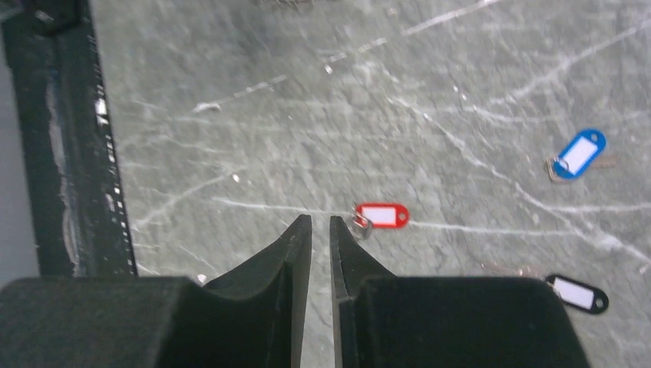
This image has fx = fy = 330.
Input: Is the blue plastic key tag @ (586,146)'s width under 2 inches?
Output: Yes
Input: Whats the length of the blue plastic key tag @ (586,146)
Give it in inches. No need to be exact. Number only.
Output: 2
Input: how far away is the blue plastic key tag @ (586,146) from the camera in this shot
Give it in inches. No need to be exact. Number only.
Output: 11
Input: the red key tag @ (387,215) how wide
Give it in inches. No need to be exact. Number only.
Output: 1
